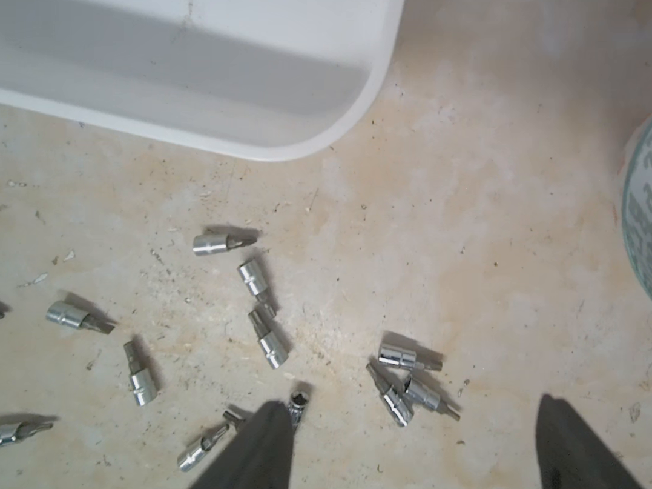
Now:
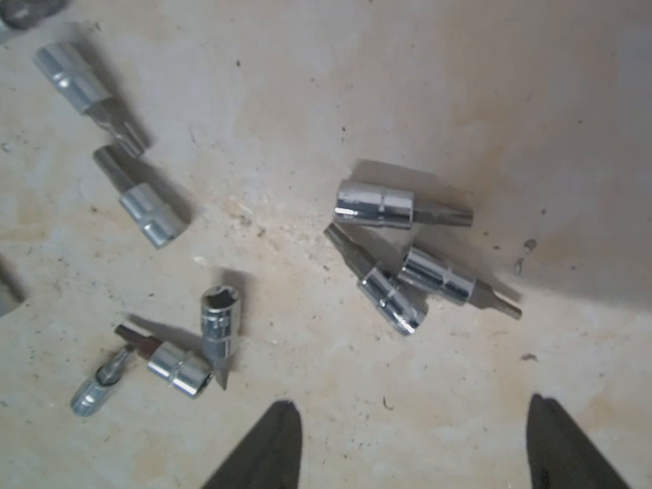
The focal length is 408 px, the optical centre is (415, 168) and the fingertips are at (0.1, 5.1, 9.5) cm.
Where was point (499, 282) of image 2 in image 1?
[450, 400]
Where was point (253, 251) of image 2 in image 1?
[320, 373]
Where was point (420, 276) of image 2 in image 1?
[413, 394]
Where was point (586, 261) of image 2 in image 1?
[492, 392]
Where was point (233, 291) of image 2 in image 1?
[305, 395]
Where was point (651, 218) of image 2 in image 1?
[521, 374]
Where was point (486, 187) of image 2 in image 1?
[449, 352]
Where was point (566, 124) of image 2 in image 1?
[487, 328]
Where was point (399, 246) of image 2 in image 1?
[401, 377]
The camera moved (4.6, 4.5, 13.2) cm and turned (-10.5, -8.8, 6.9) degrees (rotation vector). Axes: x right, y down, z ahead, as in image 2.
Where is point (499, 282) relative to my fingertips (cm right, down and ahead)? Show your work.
In image 1: (450, 400)
Lens distortion: small, but non-square pixels can throw off triangulation
Depth ≈ 12.1 cm
Right of the camera ≈ 2.5 cm
Down from the camera ≈ 3.1 cm
From the fingertips = (right, down, depth) − fingertips = (2.5, 3.1, 12.1) − (0.1, 5.1, 9.5) = (2.4, -2.0, 2.6) cm
Would the fingertips close on that exact spot? no
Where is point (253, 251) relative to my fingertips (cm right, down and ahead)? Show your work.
In image 1: (320, 373)
Lens distortion: small
Without the rotation = (320, 373) rotated by (10.5, 8.8, -6.9) degrees = (407, 289)
Parallax in x = 407 − 253 = 154 px
Pixels from centre = 407 − 415 = -8 px
Depth = (focal length × move right − pixels from centre × move ahead) ÷ parallax = (408 × 4.6 − (-8) × 13.2) ÷ 154 = (1876.8 − (-105.6)) ÷ 154 = 1982.4 ÷ 154 = 12.9 cm
Right of the camera ≈ -5.1 cm
Down from the camera ≈ 2.4 cm
From the fingertips = (right, down, depth) − fingertips = (-5.1, 2.4, 12.9) − (0.1, 5.1, 9.5) = (-5.2, -2.7, 3.4) cm
Would the fingertips close on that exact spot? no
